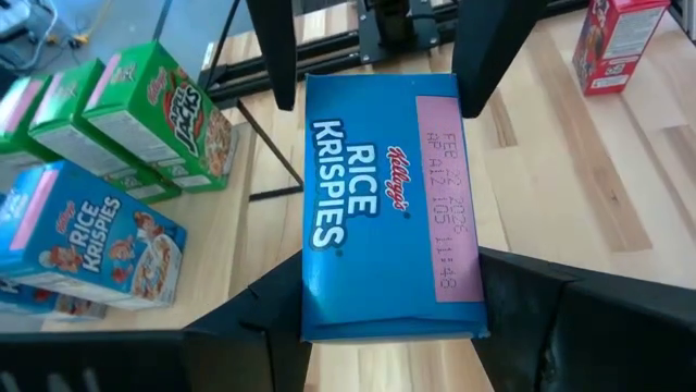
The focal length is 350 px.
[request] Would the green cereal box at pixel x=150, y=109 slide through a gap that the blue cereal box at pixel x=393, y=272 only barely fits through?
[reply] no
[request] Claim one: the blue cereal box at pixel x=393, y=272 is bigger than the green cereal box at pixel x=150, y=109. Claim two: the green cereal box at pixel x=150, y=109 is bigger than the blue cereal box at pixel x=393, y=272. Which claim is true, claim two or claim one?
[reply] claim two
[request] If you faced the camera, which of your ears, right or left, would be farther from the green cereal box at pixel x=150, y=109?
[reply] left
